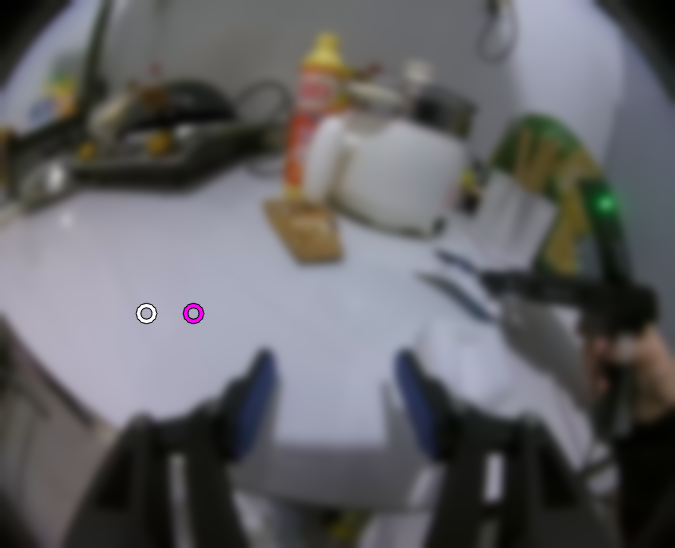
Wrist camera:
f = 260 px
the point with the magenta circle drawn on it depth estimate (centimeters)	16.4
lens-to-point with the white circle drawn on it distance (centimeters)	15.3
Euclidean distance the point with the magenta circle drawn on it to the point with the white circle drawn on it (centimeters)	4.0
